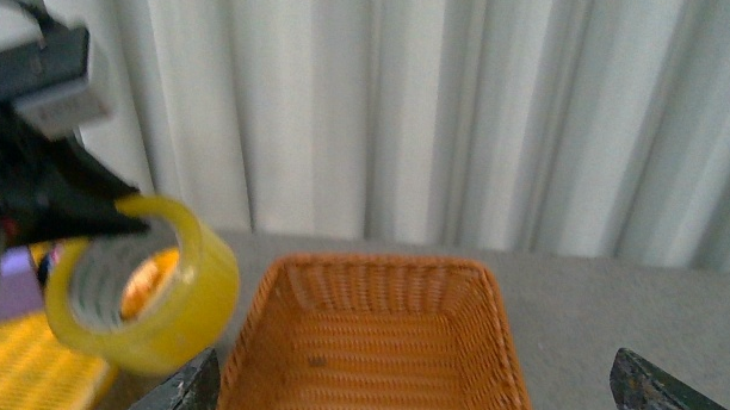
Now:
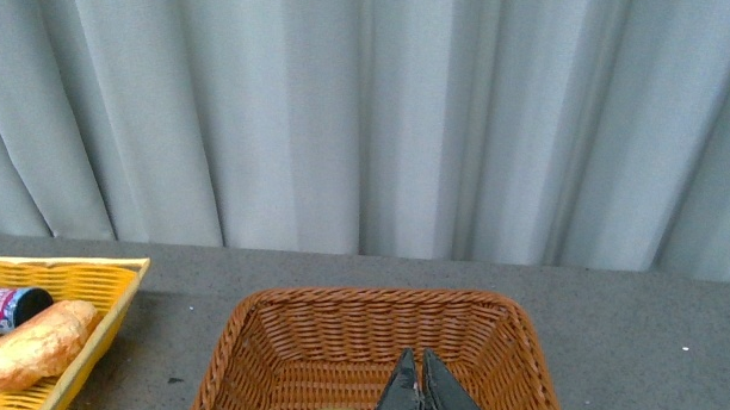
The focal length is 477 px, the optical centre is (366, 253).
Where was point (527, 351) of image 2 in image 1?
[491, 298]
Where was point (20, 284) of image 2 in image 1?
hidden
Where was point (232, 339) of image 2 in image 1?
[268, 286]
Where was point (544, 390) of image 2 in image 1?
[500, 322]
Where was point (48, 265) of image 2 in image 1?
hidden
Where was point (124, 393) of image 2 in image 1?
hidden
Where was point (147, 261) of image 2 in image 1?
hidden
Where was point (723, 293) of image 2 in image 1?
[662, 275]
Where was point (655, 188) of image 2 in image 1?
[605, 187]
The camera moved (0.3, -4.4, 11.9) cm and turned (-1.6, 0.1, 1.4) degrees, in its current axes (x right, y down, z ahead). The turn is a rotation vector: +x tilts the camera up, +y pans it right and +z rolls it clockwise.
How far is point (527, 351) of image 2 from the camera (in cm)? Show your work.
In image 1: (491, 298)
Lens distortion: small
Corrected for the turn = (491, 298) rotated by (1.6, -0.1, -1.4) degrees = (491, 282)
Disparity in y = 282 − 351 = -69 px
Pixels from centre = 282 − 253 = 29 px
Depth = (focal length × move down − pixels from centre × move ahead) / disparity = (477 × (-4.4) − 29 × 11.9) / (-69) = (-2098.8 − 345.1) / (-69) = -2443.9 / (-69) = 35.4 cm
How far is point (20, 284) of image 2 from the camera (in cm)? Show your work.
In image 1: hidden, so can't triangulate
Depth by eye ≈ 46.6 cm
